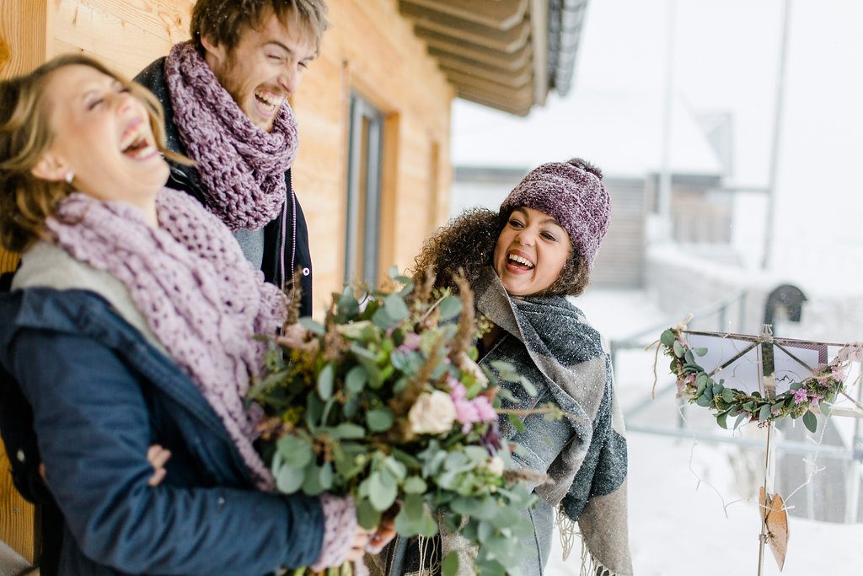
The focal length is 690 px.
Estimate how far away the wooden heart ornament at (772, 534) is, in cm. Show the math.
Endpoints: (767, 491), (780, 571)
True size ~ 19.7 cm
Size in the image = sqrt((780 - 767)**2 + (571 - 491)**2) = 81 px
Distance from the camera = focal length * true size / size in the image = 690 * 19.7 / 81 = 167.8 cm
